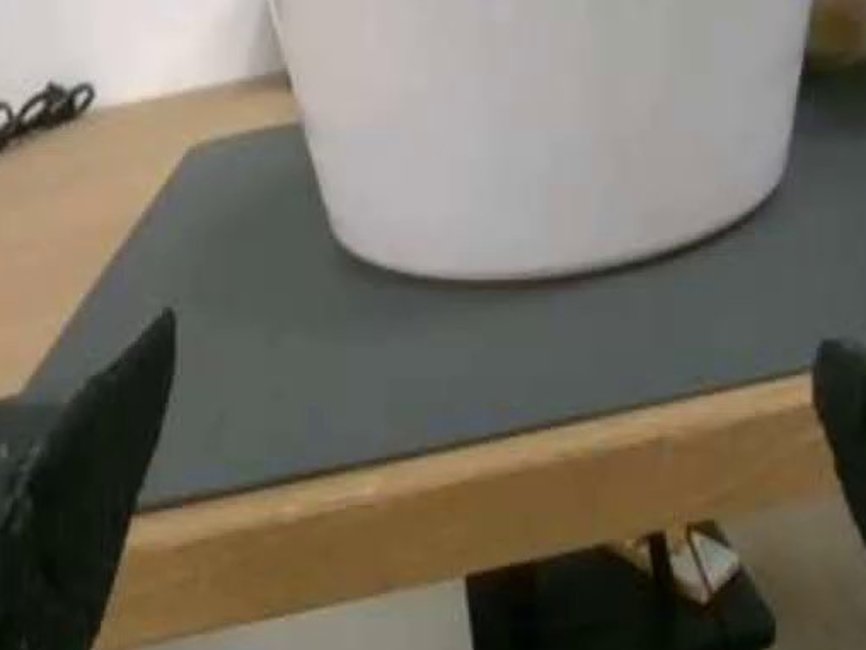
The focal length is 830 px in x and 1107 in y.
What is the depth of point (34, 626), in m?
0.092
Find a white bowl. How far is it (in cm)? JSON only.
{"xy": [544, 77], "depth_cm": 25.4}
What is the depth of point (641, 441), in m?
0.221
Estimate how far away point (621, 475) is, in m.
0.224
